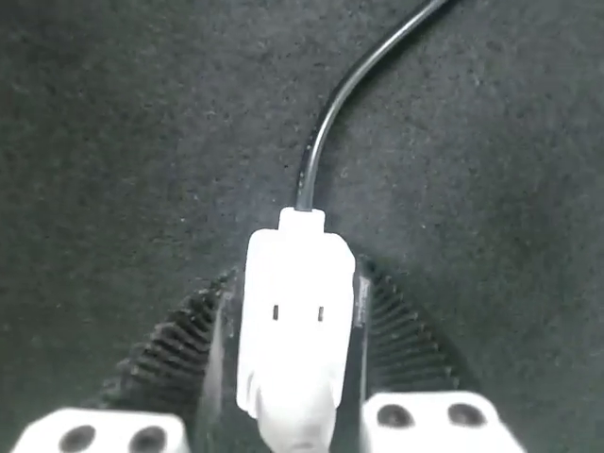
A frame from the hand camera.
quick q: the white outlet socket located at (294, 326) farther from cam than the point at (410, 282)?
no
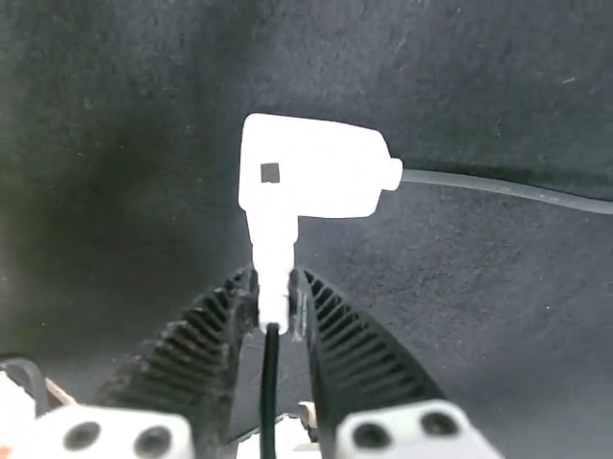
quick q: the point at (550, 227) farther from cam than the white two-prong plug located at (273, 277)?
yes
